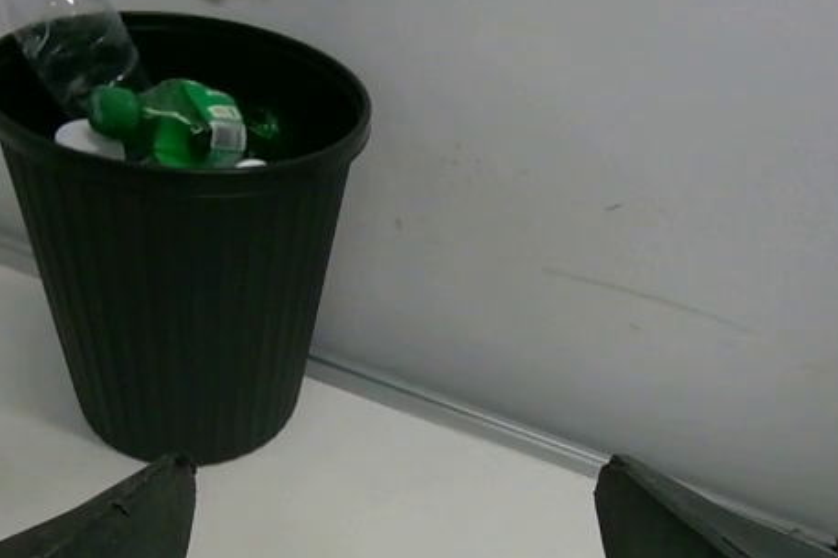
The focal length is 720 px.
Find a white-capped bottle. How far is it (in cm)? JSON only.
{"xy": [72, 37], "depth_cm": 43.5}
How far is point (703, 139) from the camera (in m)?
0.51
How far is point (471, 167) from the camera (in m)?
0.58
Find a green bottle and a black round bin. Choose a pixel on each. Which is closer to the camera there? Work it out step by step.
Green bottle: at (185, 125), depth ≈ 46.7 cm
Black round bin: at (182, 275), depth ≈ 42.3 cm
Depths: 42.3 < 46.7
Answer: black round bin
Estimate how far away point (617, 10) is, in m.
0.48
